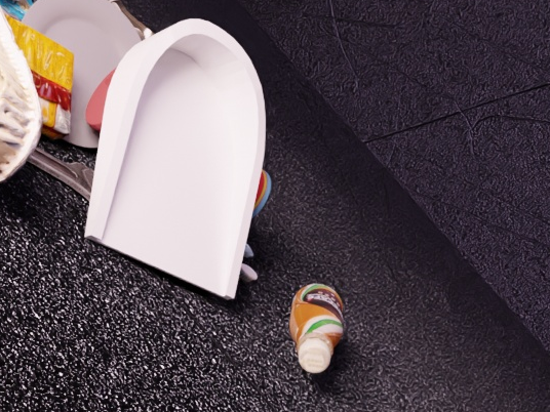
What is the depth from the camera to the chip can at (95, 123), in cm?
103.7
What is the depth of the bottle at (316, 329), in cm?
104.1
